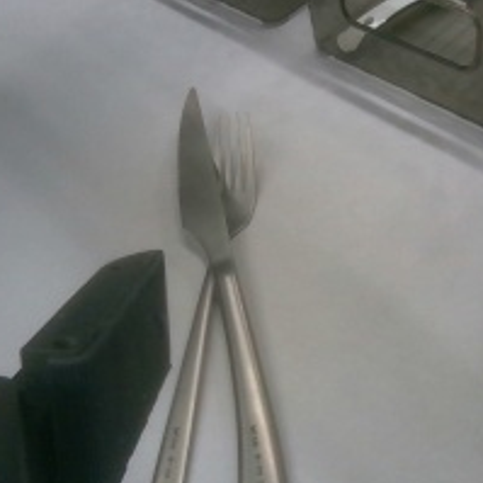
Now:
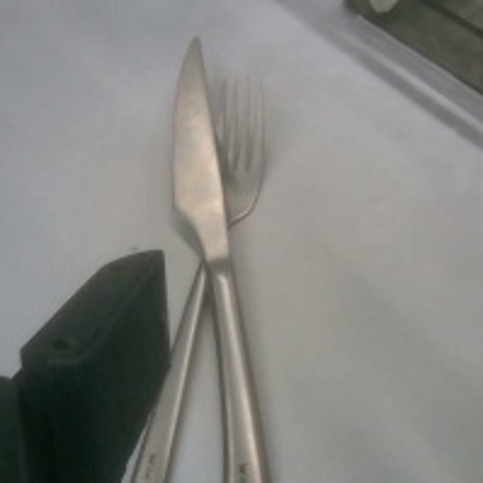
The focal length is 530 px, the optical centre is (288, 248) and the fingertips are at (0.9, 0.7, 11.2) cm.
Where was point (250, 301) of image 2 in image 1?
[253, 298]
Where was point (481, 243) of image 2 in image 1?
[450, 229]
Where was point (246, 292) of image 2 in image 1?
[249, 290]
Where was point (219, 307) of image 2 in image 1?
[226, 303]
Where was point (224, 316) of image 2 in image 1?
[231, 311]
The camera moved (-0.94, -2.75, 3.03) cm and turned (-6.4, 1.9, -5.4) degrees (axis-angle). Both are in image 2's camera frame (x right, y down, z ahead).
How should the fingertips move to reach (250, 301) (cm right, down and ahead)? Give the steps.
In image 1: (253, 298)
Lens distortion: small
Corrected for the turn = (253, 298) rotated by (6.4, -1.9, 5.4) degrees = (234, 234)
Shift in y = 234 - 301 = -67 px
Pixels from centre = 234 - 248 = -14 px
Depth = (focal length × move down - pixels from centre × move ahead) / shift = (530 × (-2.75) - (-14) × 3.03) / (-67) = (-1457.5 - (-42.42)) / (-67) = -1415.08 / (-67) = 21.1 cm
Right of the camera = (x - centre x) × depth / focal length = (250 - 288) × 21.1 / 530 = -1.5 cm
Down from the camera = (y - centre y) × depth / focal length = (301 - 248) × 21.1 / 530 = 2.1 cm
From the fingertips = (right, down, depth) - fingertips = (-1.5, 2.1, 21.1) - (0.9, 0.7, 11.2) = (-2.4, 1.4, 9.9) cm
Would the fingertips close on that exact spot? no
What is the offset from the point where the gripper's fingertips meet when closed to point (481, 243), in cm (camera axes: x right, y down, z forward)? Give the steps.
In image 1: (450, 229)
Lens distortion: small
Corrected for the turn = (450, 229) rotated by (6.4, -1.9, 5.4) degrees = (436, 184)
Shift in y = 184 - 243 = -59 px
Pixels from centre = 184 - 248 = -64 px
Depth = (focal length × move down - pixels from centre × move ahead) / shift = (530 × (-2.75) - (-64) × 3.03) / (-59) = (-1457.5 - (-193.92)) / (-59) = -1263.58 / (-59) = 21.4 cm
Right of the camera = (x - centre x) × depth / focal length = (481 - 288) × 21.4 / 530 = 7.8 cm
Down from the camera = (y - centre y) × depth / focal length = (243 - 248) × 21.4 / 530 = -0.2 cm
From the fingertips = (right, down, depth) - fingertips = (7.8, -0.2, 21.4) - (0.9, 0.7, 11.2) = (6.9, -0.9, 10.2) cm
Would the fingertips close on that exact spot? no
